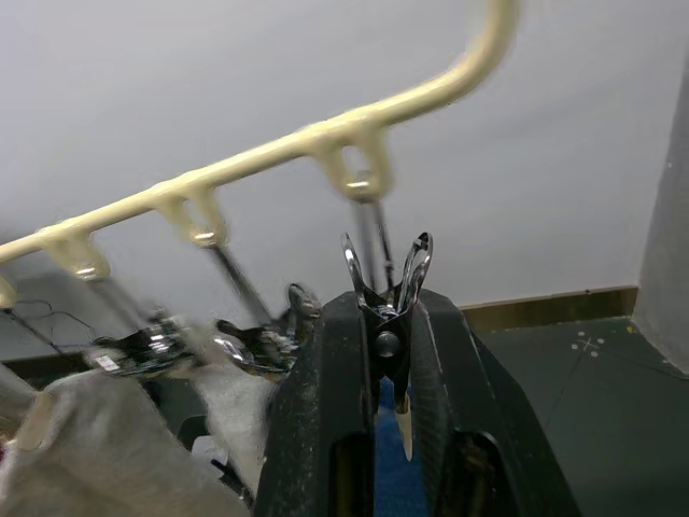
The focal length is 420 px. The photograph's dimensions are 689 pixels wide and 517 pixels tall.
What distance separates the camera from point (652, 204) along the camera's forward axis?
826 millimetres

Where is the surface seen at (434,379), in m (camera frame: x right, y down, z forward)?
(0.015, 0.021, 0.071)

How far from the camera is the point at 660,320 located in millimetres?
844

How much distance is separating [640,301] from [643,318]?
0.040 m

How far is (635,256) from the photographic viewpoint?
0.911 metres

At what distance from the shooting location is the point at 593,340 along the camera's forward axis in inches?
37.96

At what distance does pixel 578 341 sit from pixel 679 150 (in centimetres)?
47.8

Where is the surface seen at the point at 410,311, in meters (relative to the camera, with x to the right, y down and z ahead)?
(0.015, 0.012, 0.092)

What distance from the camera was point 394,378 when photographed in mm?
92

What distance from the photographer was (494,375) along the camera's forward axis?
69 millimetres

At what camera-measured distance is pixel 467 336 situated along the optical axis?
7.6 centimetres

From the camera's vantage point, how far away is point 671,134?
699 mm

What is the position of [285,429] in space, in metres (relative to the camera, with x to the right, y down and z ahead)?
(-0.009, 0.026, 0.064)

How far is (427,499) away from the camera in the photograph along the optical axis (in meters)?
0.068
